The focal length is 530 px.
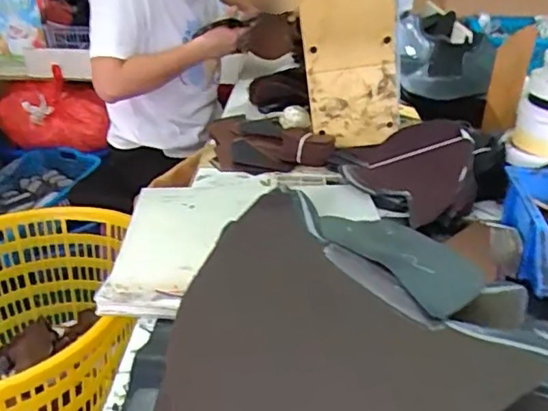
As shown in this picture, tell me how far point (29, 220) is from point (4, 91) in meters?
1.130

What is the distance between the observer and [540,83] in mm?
618

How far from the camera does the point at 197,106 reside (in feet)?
3.860

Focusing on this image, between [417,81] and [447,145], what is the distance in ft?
0.753

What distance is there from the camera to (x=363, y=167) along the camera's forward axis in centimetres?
72.9

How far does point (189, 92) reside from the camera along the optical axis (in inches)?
44.23

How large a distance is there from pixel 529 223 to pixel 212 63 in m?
0.693

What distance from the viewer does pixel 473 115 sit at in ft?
2.866

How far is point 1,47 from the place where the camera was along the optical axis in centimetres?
240.3

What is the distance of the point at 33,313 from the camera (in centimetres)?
119.2

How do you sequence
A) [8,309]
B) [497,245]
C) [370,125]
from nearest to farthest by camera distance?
1. [497,245]
2. [370,125]
3. [8,309]

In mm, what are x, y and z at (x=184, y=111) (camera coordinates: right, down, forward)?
(-199, -208, 1164)

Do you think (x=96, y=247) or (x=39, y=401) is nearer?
(x=39, y=401)

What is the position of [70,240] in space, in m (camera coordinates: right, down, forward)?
(-0.468, 0.081, 1.213)

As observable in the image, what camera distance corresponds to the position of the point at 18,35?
235.7cm

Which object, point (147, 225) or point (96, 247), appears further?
point (96, 247)

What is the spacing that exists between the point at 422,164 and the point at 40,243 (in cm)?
89.3

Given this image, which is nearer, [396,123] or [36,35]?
[396,123]

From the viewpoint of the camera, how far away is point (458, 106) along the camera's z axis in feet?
2.900

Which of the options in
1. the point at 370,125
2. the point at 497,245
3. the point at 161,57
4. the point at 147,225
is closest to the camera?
the point at 497,245

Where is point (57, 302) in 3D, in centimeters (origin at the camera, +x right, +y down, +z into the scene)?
(-50.1, 22.4, 122.2)

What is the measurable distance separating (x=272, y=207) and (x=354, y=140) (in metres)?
0.456

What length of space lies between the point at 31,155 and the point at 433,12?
1.513m
